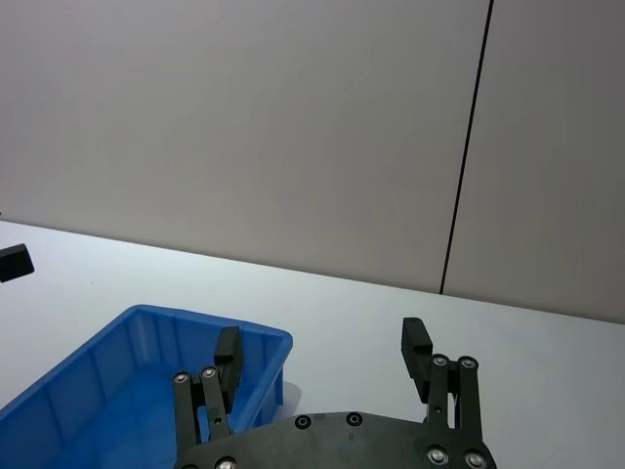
What's the camera's distance to the spot at pixel (365, 282) in mm?
Around 603 millimeters.

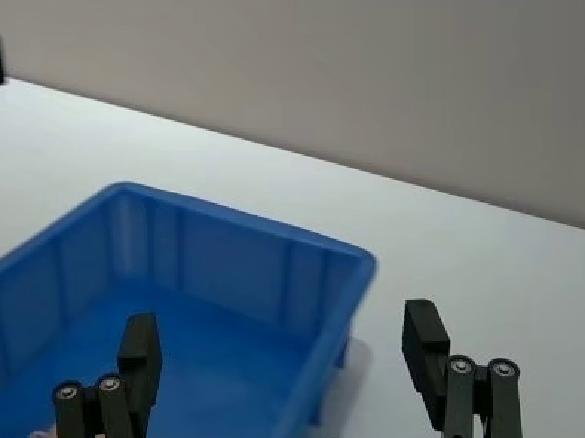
What's the camera's distance to the spot at pixel (345, 92) in mm?
Around 577 millimeters.

